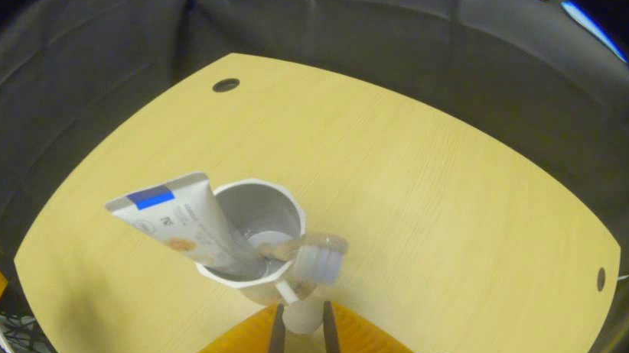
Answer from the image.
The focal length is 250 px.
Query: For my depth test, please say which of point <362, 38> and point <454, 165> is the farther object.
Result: Point <362, 38>
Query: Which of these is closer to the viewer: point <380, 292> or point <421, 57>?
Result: Point <380, 292>
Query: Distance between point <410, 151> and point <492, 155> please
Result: 16.3 centimeters
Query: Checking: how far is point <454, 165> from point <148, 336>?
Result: 49.3 centimeters
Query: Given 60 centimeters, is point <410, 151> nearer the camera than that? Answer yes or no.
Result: Yes
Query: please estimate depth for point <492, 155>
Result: 33.9 centimeters
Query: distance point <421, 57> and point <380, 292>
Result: 46.6 centimeters
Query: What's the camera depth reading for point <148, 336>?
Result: 18.1 centimeters
